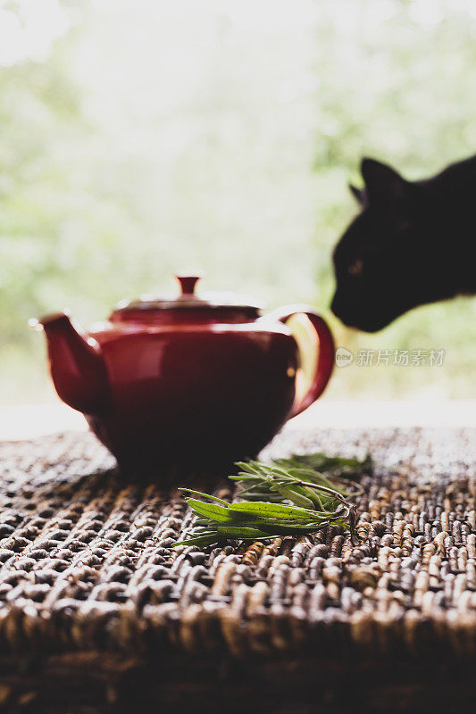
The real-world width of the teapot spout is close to 0.04 meters.
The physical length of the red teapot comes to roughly 0.21 meters.
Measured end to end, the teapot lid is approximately 0.11 meters.
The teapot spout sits 0.78 meters from the camera.
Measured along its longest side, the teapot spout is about 0.08 meters.
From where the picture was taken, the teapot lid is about 0.82 meters away.
